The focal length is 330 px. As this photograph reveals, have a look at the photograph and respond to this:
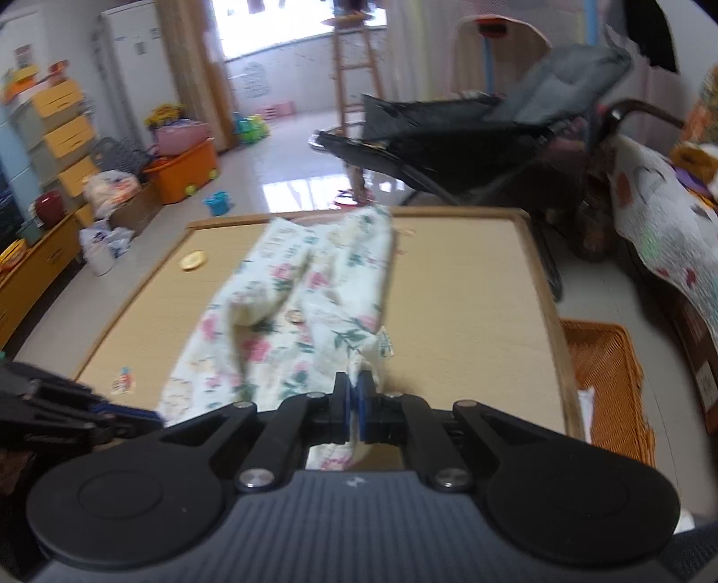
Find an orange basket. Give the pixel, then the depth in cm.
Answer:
(606,381), 53.6 cm

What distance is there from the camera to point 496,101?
90.4cm

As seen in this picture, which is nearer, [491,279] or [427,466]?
[427,466]

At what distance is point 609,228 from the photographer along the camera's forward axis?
849mm

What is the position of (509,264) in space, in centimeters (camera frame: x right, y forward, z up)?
(15.8, 30.9, 3.6)

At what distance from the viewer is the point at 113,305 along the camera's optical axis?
3.942ft

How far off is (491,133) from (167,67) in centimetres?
278.8

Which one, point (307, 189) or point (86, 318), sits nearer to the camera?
point (86, 318)

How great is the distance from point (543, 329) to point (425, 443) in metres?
0.226

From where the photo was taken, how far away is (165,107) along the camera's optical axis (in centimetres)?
206.5

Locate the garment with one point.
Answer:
[314, 314]

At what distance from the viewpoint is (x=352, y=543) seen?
0.040 metres

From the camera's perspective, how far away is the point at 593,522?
0.035m

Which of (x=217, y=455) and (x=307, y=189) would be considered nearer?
(x=217, y=455)

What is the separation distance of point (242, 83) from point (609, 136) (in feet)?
13.563

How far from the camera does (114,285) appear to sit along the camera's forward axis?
1327mm

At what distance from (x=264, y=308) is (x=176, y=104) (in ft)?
9.515

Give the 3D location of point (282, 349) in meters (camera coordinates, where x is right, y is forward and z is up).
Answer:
(-0.056, 0.261, -0.039)

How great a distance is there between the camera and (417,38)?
3.354ft
